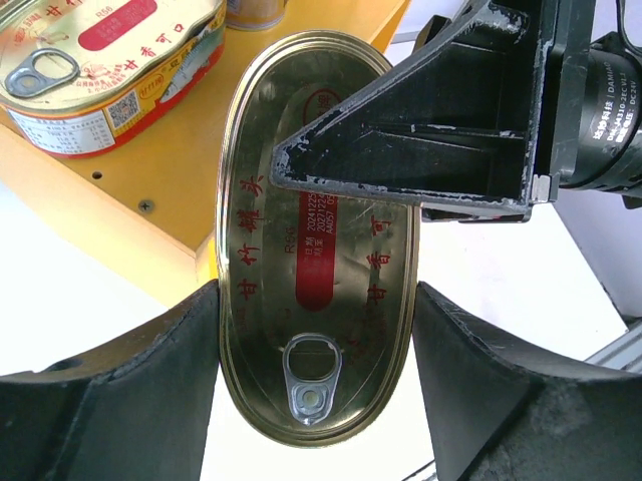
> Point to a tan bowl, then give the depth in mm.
This photo doesn't show any tan bowl.
